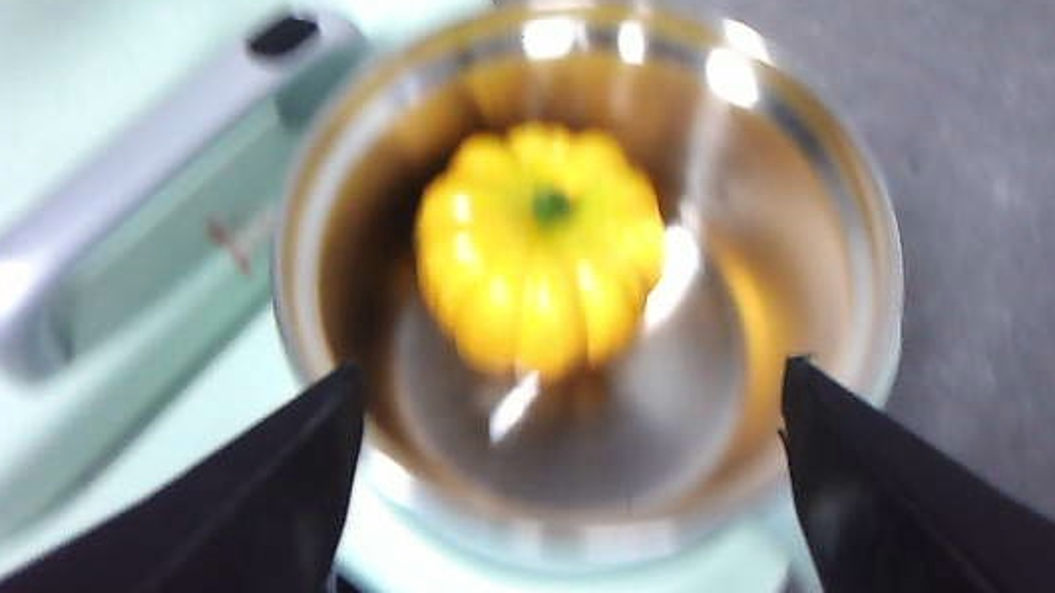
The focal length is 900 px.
[request] Confirm or deny: the pumpkin is wider than 36 millimeters. Answer yes or no.
[reply] yes
[request] Depth reading at the pumpkin? [millimetres] No need to be exact.
[reply] 264
